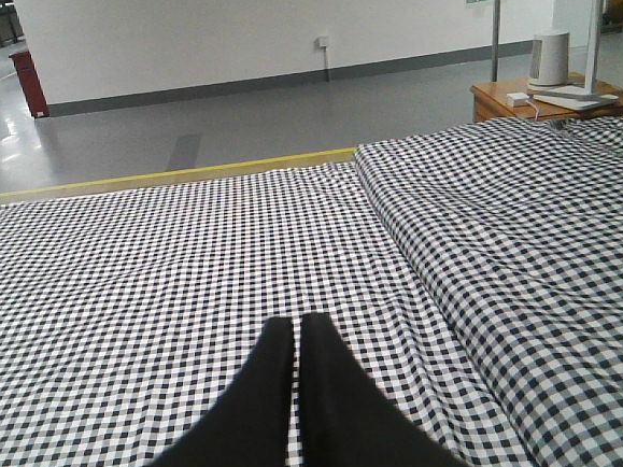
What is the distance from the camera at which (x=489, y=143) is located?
1240 mm

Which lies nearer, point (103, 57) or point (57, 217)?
point (57, 217)

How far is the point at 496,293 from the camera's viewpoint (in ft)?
2.474

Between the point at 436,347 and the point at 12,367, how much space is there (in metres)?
0.643

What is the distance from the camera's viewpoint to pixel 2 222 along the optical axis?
1343 mm

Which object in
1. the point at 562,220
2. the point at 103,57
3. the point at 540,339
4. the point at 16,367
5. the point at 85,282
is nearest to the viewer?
the point at 540,339

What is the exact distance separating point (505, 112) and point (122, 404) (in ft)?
4.890

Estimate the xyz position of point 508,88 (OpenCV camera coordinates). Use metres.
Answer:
(0.701, -0.517, 1.923)

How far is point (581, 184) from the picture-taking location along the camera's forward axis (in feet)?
3.286

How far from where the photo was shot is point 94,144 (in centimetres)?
374.0

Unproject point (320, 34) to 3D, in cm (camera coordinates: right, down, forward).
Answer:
(7.3, -168.5, 449.9)

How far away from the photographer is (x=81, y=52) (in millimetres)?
4369

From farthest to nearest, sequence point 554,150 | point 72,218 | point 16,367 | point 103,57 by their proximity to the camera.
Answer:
point 103,57 → point 72,218 → point 554,150 → point 16,367

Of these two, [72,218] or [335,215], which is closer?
[335,215]

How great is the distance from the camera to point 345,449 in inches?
2.73

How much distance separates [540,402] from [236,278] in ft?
1.853

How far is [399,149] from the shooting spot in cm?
133.6

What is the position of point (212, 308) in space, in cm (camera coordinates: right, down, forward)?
(-17.0, 12.9, 91.7)

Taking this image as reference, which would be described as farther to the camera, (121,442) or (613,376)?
(121,442)

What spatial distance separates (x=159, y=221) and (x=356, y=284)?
55.6cm

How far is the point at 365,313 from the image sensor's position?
0.859m

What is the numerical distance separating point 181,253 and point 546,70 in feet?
4.709

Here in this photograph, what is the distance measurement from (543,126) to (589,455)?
3.119ft
